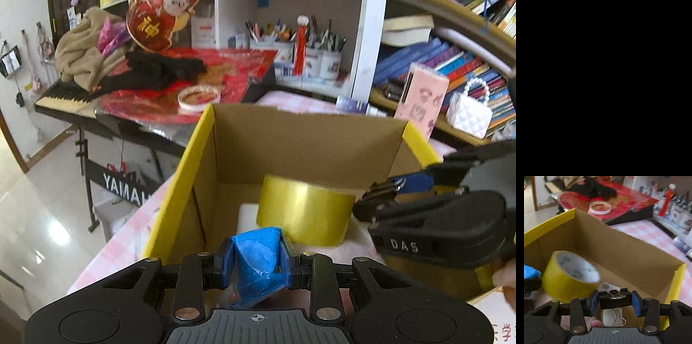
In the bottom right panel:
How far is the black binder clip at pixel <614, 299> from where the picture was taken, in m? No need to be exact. 0.12 m.
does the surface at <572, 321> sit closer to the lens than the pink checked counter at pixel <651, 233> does Yes.
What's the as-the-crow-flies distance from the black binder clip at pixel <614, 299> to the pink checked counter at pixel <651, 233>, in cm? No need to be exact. 37 cm.
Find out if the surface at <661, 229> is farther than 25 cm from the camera Yes.
